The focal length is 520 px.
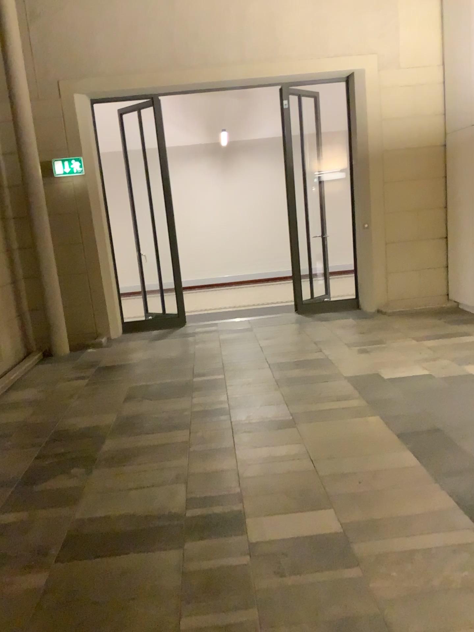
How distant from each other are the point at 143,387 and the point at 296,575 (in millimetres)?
2828

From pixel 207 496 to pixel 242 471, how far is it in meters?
0.32

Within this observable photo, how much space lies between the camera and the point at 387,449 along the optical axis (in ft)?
10.6

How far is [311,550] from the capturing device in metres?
2.34

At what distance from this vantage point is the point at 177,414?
4.09 meters

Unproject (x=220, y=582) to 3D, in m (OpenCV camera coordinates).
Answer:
(-0.07, 1.14, 2.19)

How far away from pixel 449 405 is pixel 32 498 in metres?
2.86

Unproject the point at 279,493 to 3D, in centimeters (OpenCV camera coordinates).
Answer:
(23, 100, 285)

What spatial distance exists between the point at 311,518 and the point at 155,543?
765 mm

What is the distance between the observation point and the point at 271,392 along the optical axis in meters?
4.41

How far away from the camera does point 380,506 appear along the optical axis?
2639 mm

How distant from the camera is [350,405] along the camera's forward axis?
13.1 ft

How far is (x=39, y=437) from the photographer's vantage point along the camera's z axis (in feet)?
12.8

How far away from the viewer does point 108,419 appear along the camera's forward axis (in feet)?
13.4

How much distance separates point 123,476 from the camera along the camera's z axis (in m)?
3.18

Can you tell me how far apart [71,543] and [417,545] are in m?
1.62

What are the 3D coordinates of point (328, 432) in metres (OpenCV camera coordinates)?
(0.63, 0.84, 3.57)
